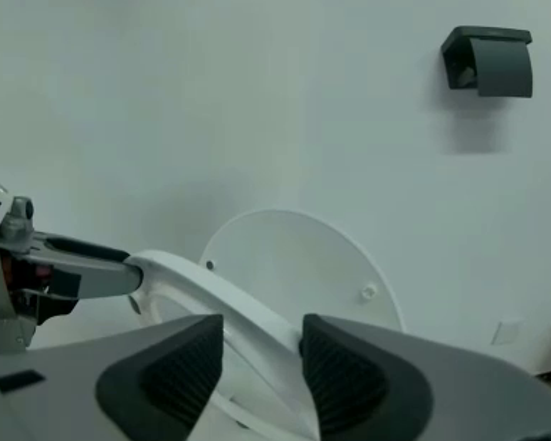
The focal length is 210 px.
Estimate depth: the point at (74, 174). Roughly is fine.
0.52m.
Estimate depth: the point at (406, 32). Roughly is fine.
0.34m.
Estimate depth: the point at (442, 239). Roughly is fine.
0.46m.
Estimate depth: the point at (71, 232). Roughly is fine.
0.51m.
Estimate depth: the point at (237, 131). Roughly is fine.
0.56m.
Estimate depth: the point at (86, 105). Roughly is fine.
0.52m.
